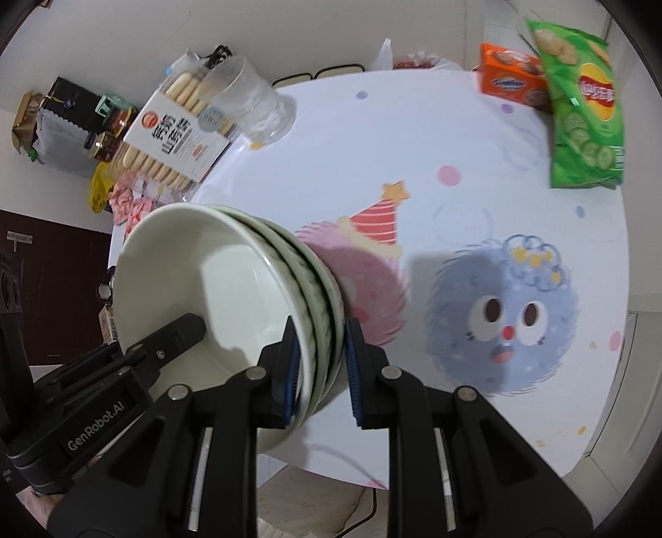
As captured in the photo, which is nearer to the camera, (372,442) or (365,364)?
(365,364)

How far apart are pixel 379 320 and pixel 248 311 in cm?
14.3

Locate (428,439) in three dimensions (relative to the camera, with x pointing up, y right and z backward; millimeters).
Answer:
(-44, 26, -47)

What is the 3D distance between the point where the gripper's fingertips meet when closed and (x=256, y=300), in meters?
0.041

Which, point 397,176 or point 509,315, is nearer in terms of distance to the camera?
point 509,315

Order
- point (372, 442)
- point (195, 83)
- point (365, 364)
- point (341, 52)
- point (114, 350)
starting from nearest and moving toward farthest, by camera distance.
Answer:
point (365, 364), point (114, 350), point (372, 442), point (195, 83), point (341, 52)

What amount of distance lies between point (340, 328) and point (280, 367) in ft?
0.121

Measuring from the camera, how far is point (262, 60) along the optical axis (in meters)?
0.770

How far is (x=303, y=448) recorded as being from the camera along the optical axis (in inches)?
9.74

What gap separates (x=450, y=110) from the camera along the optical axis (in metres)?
0.231

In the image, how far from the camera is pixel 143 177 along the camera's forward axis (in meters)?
0.305

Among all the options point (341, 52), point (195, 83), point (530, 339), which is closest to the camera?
point (530, 339)

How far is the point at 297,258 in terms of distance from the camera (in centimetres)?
9.7

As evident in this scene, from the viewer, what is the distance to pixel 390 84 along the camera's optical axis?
261 mm

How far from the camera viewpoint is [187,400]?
60mm

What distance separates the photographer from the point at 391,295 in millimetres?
237

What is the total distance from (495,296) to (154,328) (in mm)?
275

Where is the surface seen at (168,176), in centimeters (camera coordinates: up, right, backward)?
(12.7, -23.2, -32.1)

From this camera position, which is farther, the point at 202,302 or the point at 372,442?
the point at 372,442

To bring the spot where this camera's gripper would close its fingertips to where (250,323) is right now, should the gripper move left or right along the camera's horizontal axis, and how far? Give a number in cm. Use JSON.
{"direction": "left", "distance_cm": 4.2}

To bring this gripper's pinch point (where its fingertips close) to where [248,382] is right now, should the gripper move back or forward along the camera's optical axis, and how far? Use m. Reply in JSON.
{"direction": "back", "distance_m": 0.058}

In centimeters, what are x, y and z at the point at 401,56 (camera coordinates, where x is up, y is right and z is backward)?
(75.5, 29.7, -67.7)

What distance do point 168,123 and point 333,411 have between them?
41.5 cm

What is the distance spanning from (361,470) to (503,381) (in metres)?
0.187

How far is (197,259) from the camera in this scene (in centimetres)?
13.3

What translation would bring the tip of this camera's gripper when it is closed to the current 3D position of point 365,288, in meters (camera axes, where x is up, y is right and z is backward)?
(0.009, 0.043, -0.118)

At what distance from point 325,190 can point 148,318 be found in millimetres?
219
